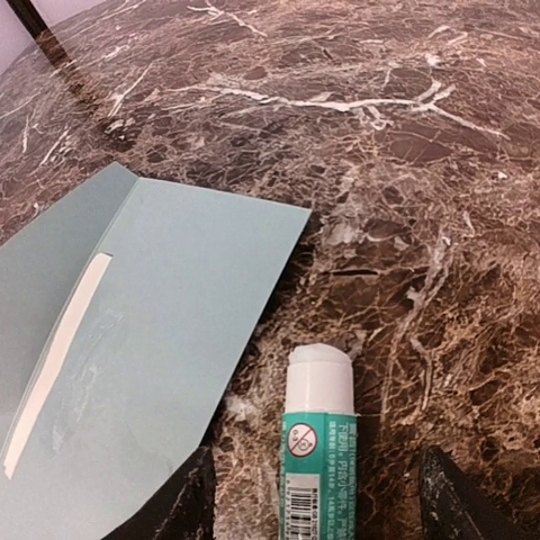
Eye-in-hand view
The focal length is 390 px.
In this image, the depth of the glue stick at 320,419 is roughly 10 cm.
